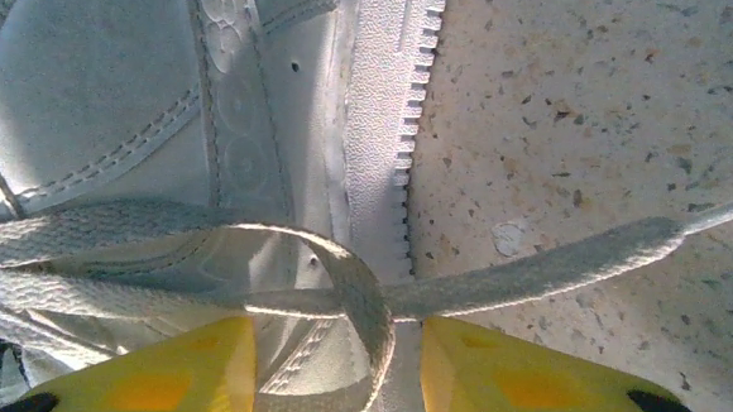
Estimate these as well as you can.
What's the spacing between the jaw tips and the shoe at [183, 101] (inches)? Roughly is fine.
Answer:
2 inches
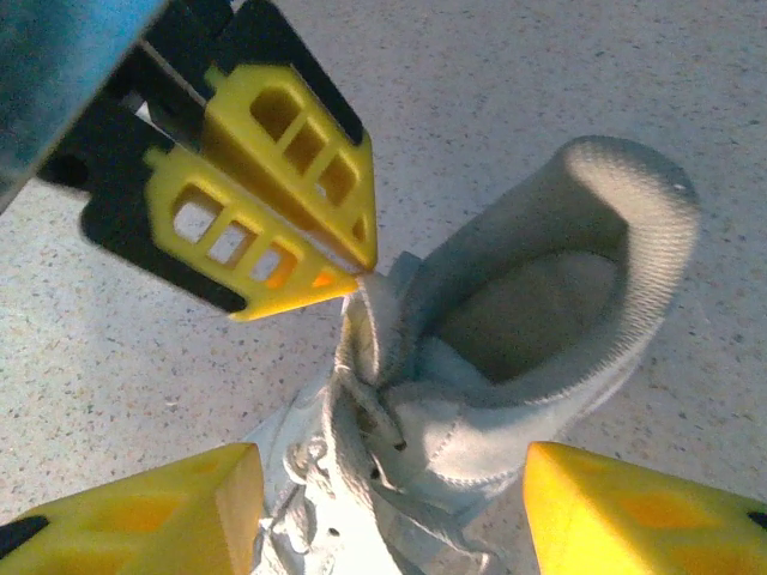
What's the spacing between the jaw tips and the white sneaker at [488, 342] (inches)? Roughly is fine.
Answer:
6 inches
